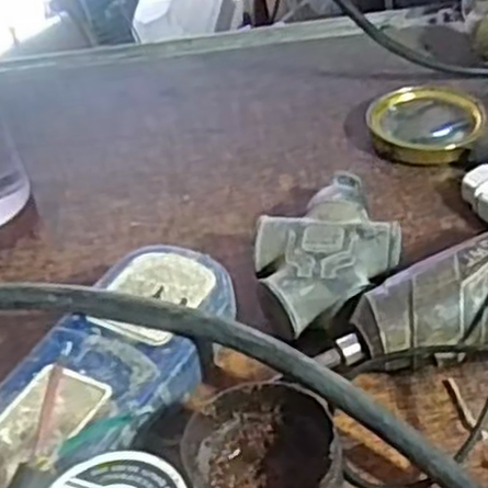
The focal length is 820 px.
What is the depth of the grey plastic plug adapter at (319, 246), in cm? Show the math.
Opposite edges: (270, 324), (397, 223)
True size ≈ 8.0 cm
Size in the image = √((397 − 270)² + (324 − 223)²) = 162 px
Depth = focal length × true size ÷ size in the image = 820 × 8.0 ÷ 162 = 40.5 cm
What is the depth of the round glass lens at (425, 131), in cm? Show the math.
Opposite edges: (366, 125), (484, 125)
True size ≈ 7.0 cm
Size in the image = 484 − 366 = 118 px
Depth = focal length × true size ÷ size in the image = 820 × 7.0 ÷ 118 = 48.6 cm
